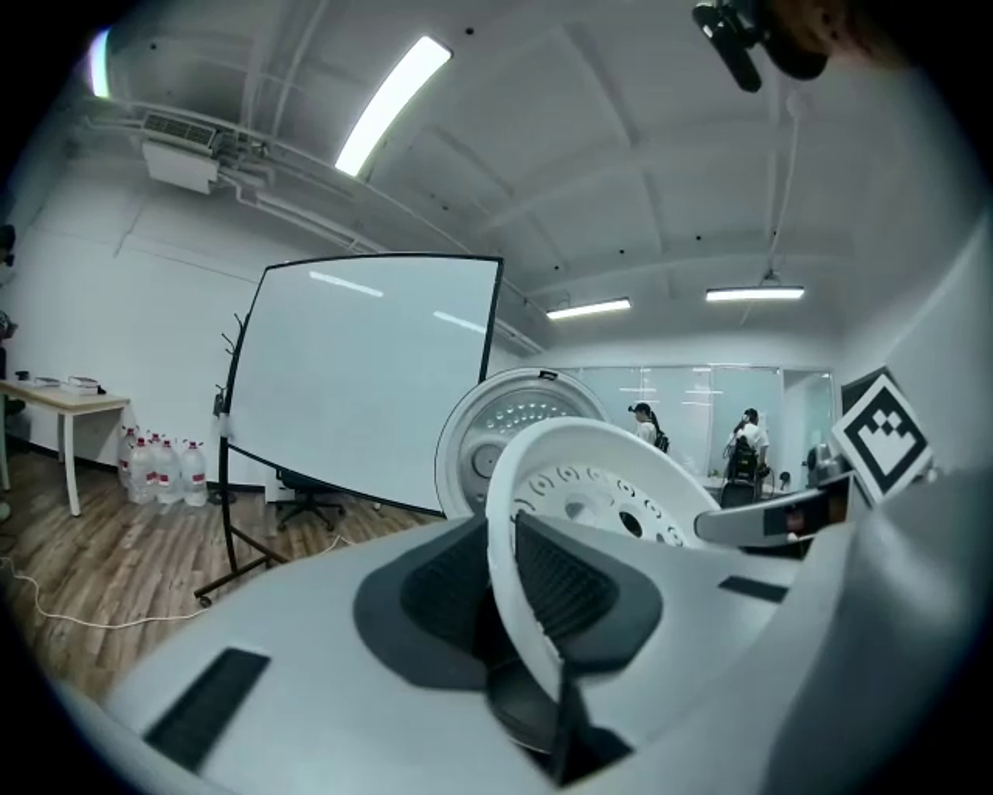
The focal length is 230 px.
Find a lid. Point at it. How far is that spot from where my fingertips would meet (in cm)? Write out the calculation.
Where the fingertips would meet: pixel (512, 509), depth: about 11.0 cm
Lid: pixel (501, 429), depth: about 30.5 cm
Forward = object depth - fingertip depth = 30.5 - 11.0 = 19.5 cm
Right of the fingertips: about -0.1 cm
Down from the fingertips: about -1.7 cm
Straight-line distance = sqrt(forward^2 + right^2 + down^2) = sqrt(19.5^2 + (-0.1)^2 + (-1.7)^2) = 19.6 cm
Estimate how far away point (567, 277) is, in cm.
345.9
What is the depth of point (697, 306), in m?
2.95
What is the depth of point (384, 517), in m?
2.08
